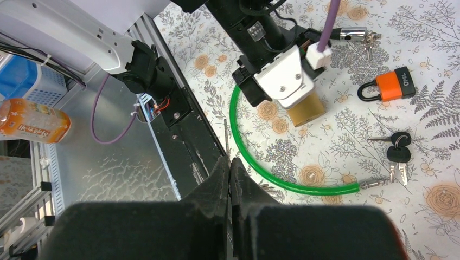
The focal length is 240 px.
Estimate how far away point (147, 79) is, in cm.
46.7
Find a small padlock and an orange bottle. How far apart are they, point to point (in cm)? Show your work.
Small padlock: at (393, 82), depth: about 34.9 cm
Orange bottle: at (32, 122), depth: about 62.1 cm
Gap in the image plane: about 77.8 cm
Depth gap = 62.1 - 34.9 = 27.2 cm
Distance = sqrt(gap in the image plane^2 + depth gap^2) = sqrt(77.8^2 + 27.2^2) = 82.4 cm
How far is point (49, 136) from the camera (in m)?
0.670
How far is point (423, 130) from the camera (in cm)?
33.5
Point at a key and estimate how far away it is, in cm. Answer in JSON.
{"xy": [404, 141], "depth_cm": 33.4}
